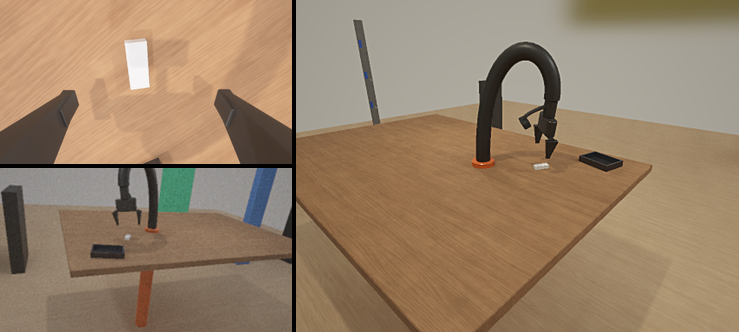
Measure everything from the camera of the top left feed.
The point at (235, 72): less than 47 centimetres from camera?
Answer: Yep.
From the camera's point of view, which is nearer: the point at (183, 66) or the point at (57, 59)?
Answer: The point at (57, 59).
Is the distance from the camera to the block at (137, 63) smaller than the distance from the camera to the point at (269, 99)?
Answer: Yep.
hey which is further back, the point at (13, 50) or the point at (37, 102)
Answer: The point at (37, 102).
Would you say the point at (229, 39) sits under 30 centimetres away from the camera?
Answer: Yep.
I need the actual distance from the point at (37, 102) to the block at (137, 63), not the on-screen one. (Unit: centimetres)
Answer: 13.0 centimetres.
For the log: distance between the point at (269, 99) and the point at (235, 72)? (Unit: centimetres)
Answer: 9.3 centimetres.
